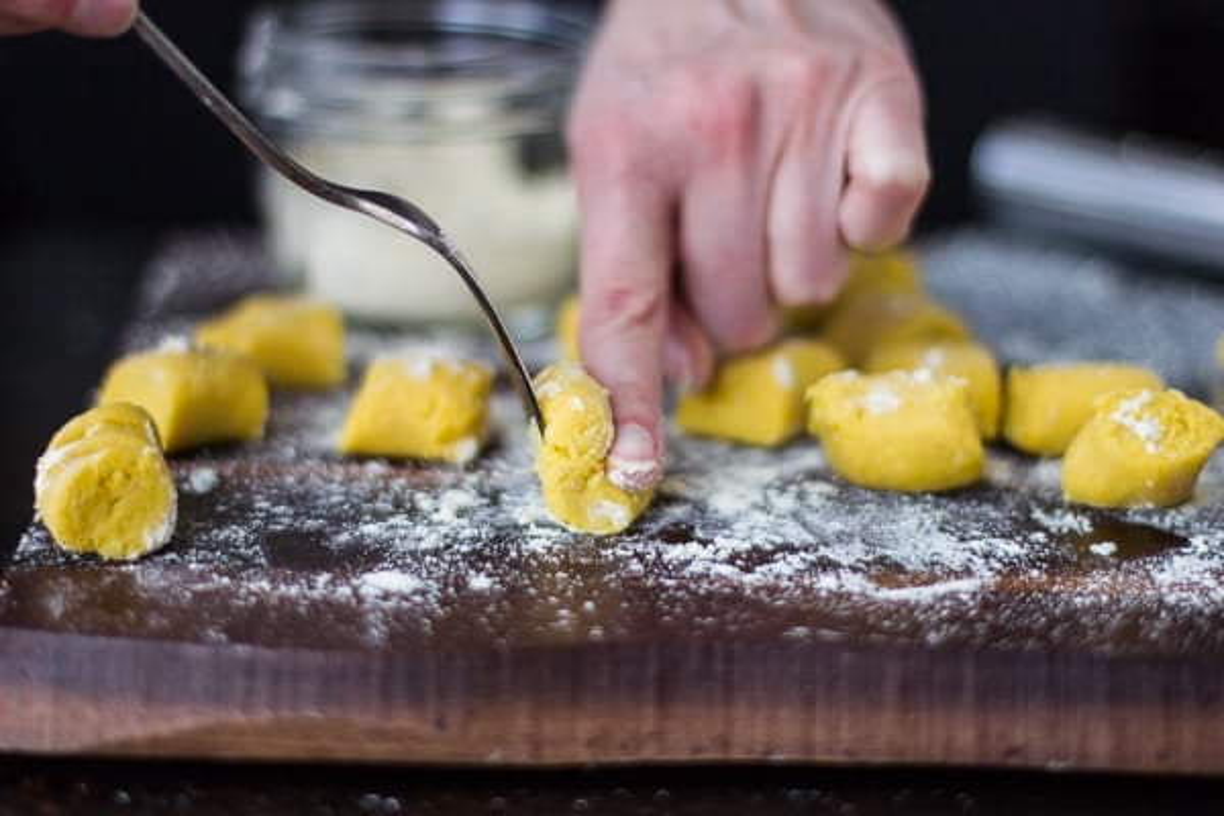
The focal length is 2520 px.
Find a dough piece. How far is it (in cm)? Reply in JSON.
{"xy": [898, 429], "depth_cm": 50.1}
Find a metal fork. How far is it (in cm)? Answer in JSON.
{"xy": [345, 196], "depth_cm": 49.2}
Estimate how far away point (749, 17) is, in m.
0.544
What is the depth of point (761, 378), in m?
0.536
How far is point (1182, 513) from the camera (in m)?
0.498
